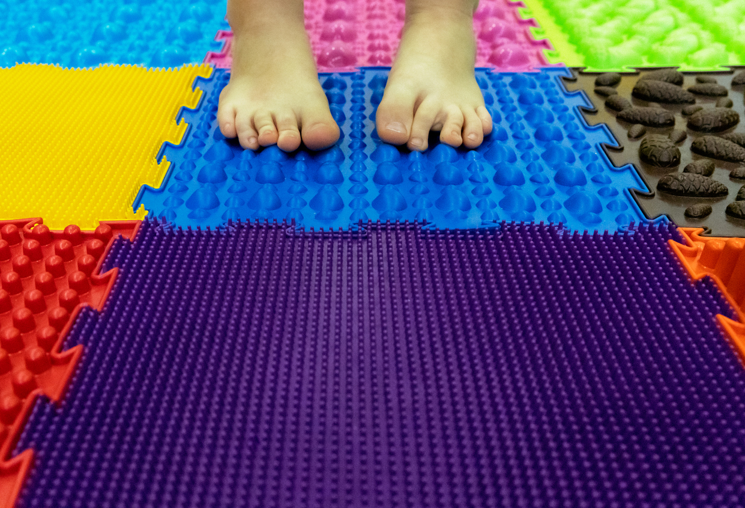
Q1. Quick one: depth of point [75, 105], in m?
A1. I'd say 0.388 metres.

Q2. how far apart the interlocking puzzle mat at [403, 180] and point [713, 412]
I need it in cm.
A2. Best guess: 17.5 centimetres.

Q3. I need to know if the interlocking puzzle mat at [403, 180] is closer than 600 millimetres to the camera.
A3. Yes

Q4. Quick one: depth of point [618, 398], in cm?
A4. The depth is 24.6 centimetres.

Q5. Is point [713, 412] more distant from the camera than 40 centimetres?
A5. No

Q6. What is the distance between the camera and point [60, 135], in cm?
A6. I'd estimate 36.3 centimetres.

